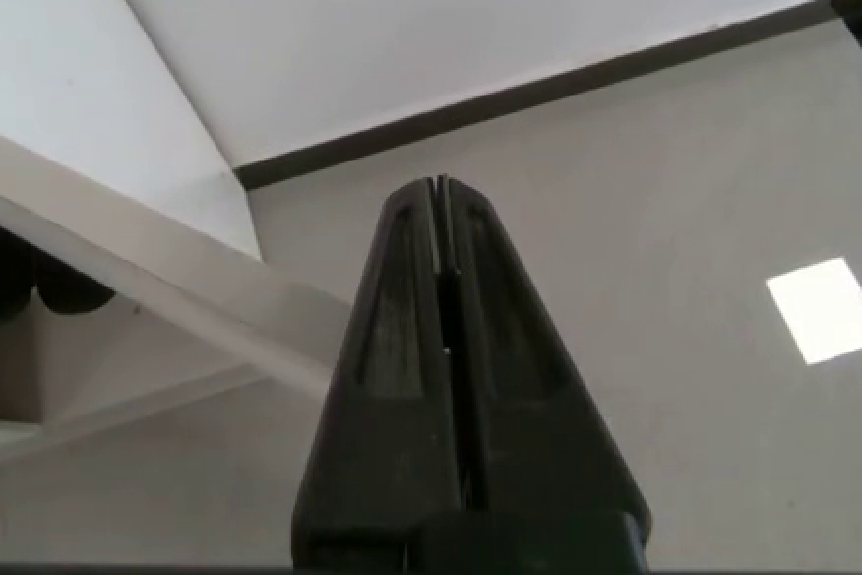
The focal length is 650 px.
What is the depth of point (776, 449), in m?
0.833
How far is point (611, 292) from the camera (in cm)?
89.6
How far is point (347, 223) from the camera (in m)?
0.947
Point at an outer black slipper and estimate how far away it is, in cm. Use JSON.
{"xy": [71, 294], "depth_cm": 55.4}
